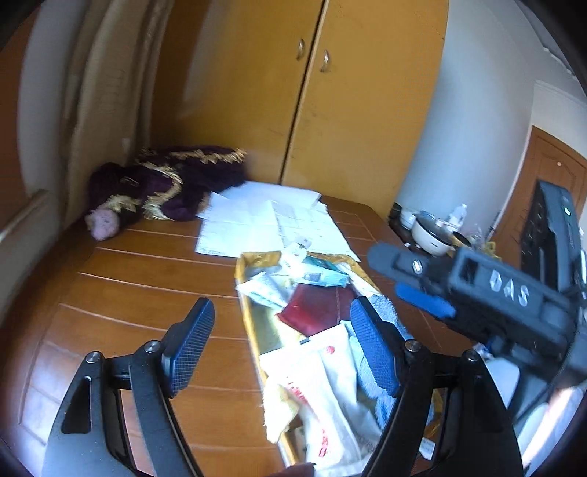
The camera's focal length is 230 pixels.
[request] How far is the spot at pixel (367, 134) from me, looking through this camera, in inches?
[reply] The spot at pixel (367, 134) appears at a camera distance of 23.1 inches.
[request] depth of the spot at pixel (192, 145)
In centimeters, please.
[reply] From the lens, the spot at pixel (192, 145) is about 55.3 centimeters away.
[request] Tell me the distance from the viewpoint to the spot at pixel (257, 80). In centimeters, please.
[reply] From the viewpoint of this photo, the spot at pixel (257, 80) is 47.7 centimeters away.
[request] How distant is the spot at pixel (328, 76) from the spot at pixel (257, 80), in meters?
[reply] Measured point to point, the spot at pixel (257, 80) and the spot at pixel (328, 76) are 0.186 meters apart.
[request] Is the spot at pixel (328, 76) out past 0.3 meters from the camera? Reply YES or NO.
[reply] YES
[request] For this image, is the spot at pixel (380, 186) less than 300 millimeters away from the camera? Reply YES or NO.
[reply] NO
